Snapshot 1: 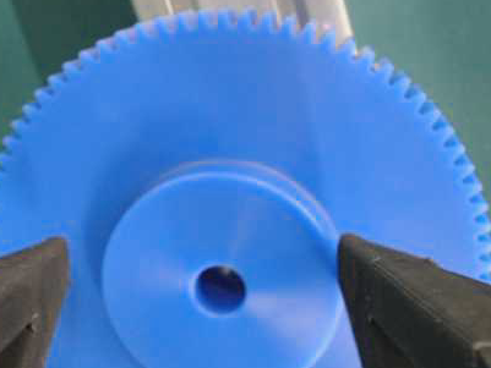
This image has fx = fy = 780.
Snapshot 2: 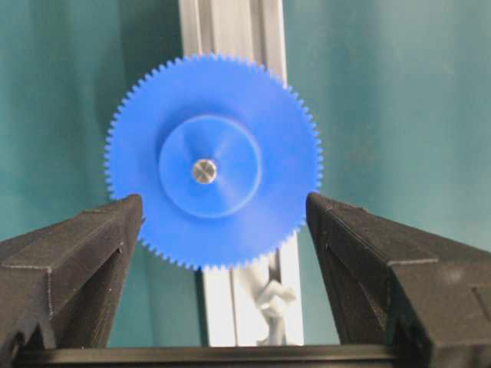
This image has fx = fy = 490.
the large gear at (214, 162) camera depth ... 24.5cm
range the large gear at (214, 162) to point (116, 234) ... 11.2cm
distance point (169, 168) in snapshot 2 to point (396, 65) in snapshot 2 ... 14.6cm
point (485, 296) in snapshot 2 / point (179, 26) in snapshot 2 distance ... 24.5cm
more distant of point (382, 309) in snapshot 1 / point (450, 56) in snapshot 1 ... point (450, 56) in snapshot 1
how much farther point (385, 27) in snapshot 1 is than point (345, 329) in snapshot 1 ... 7.5cm
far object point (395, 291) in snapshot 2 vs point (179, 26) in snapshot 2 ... point (179, 26) in snapshot 2
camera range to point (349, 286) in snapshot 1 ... 15.3cm
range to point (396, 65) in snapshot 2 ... 28.6cm
